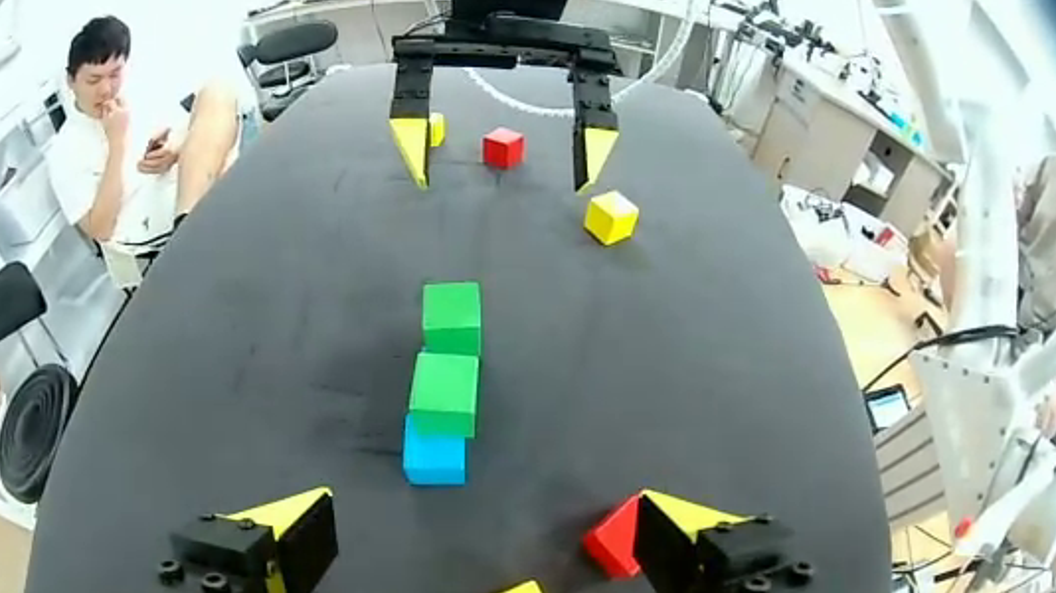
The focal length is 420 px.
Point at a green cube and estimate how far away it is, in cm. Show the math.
Position in the image: (445, 380)
Endpoints: (441, 436), (446, 355)
Size in the image = sqrt((446 - 441)^2 + (436 - 355)^2) = 81 px
Real size ≈ 3.9 cm
Depth = focal length * real size / size in the image = 420 * 3.9 / 81 = 20.2 cm
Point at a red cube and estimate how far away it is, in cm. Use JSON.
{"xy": [612, 542], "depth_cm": 17.8}
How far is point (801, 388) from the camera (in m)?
0.257
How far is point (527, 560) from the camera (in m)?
0.199
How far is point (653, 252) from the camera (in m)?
0.333
